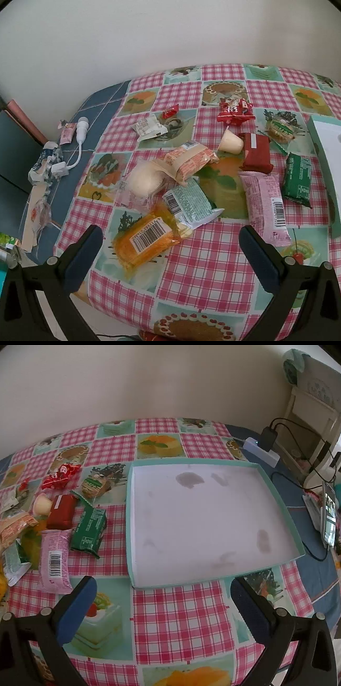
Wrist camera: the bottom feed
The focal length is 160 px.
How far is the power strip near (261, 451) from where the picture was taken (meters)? 0.393 m
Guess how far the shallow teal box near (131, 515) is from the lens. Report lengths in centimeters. 24.6 cm
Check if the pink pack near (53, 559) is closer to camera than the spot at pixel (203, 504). yes
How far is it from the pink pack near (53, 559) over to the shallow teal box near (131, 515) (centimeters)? 13.5 cm
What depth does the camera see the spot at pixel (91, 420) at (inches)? 17.6 in
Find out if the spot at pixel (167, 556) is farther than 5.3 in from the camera yes
